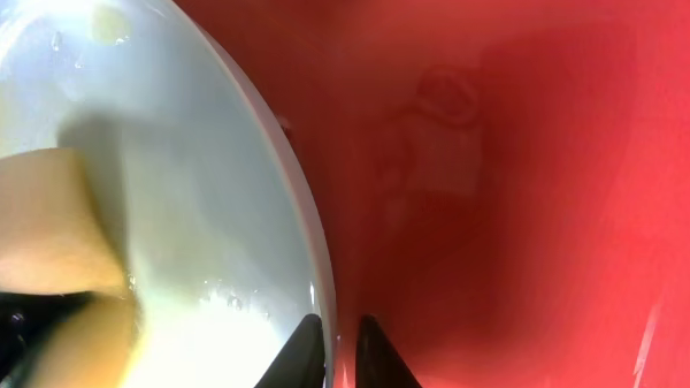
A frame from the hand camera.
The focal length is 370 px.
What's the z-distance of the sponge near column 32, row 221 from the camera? 4.4 in
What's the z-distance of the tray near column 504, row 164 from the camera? 3.1 in
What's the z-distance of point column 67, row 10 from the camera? 4.5 in
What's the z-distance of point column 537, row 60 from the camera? 2.8 in
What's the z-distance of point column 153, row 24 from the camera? 4.0 in
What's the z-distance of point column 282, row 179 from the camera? 3.8 in
